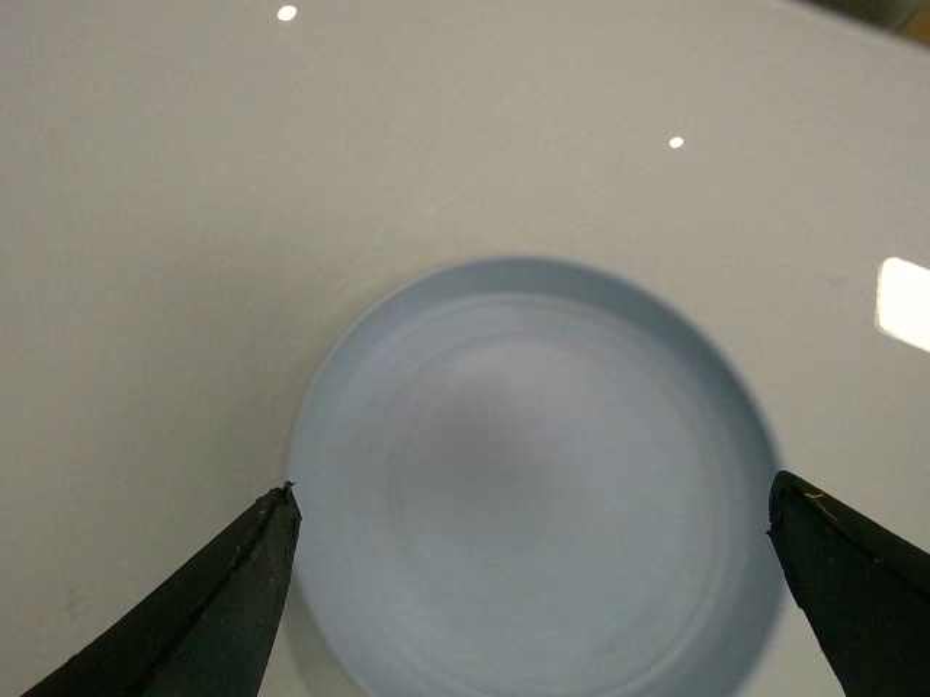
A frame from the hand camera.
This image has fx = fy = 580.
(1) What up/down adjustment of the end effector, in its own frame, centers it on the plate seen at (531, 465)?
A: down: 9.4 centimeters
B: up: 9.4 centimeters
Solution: A
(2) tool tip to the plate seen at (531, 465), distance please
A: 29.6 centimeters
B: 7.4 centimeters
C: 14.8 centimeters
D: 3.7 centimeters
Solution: C
